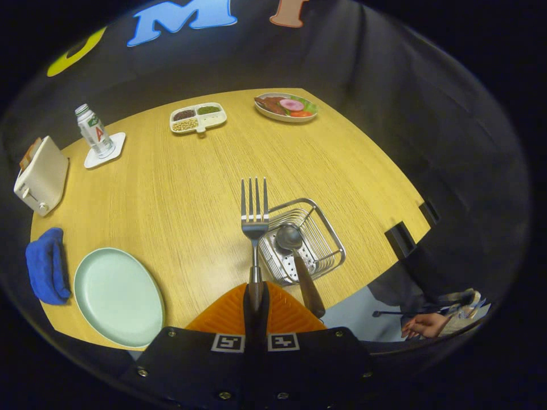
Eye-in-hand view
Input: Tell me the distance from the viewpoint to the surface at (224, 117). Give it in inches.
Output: 18.4 inches.
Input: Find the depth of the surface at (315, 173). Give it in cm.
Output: Estimated at 38.6 centimetres.
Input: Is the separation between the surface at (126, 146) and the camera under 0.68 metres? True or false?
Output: True
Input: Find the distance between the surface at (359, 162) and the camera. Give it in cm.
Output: The depth is 43.2 centimetres.
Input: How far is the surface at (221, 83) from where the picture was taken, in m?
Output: 0.553 metres, roughly.
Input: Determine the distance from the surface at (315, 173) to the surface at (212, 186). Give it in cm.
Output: I get 21.2 centimetres.
